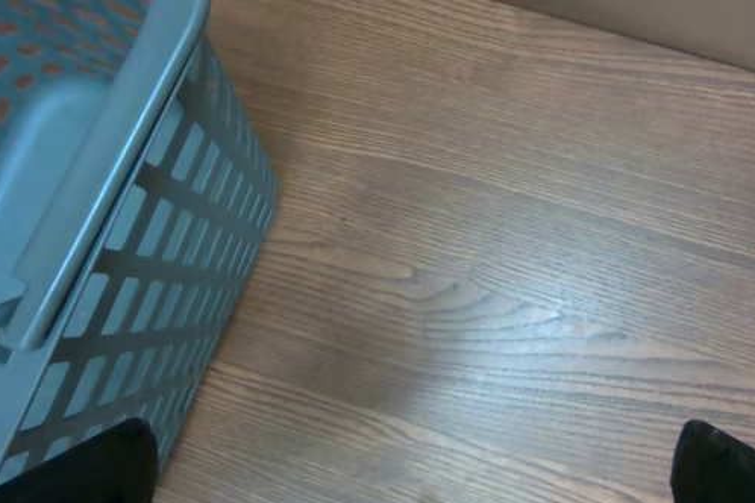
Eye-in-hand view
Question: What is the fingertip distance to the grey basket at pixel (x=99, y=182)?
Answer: 13 cm

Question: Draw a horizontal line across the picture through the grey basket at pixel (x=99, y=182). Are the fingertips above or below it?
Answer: below

